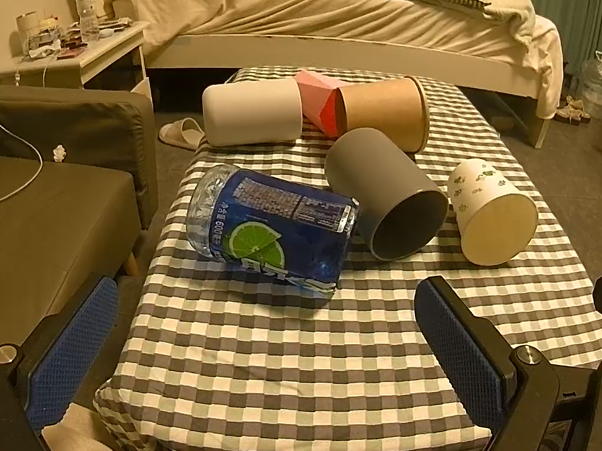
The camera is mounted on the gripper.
In top-left-origin pixel coordinates, would checking whether the y of the bottle located at (x=247, y=219) is below the y of the slipper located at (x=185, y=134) numerically return true?
[a] yes [b] no
b
To get the brown cup located at (x=388, y=179) sliding away from the slipper, which side of it do I hit, left or right, camera view?
[a] left [b] right
a
Looking at this photo, which side of the brown cup located at (x=388, y=179) holds the white cup located at (x=496, y=217), right or left?
[a] left [b] right
b
Along the camera's left-right direction, which way would the white cup located at (x=496, y=217) have to move to get farther from the bottle located at (x=247, y=219): left or right?
[a] right [b] left
a
If we cropped this photo down to only its right half, would the slipper still be in it?
[a] no [b] yes
a
